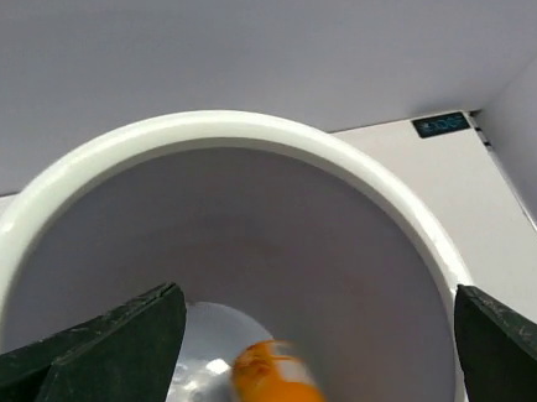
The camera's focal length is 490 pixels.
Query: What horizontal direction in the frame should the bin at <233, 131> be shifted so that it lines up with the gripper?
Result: Right.
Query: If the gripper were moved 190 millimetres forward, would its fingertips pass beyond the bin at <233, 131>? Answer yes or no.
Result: Yes.
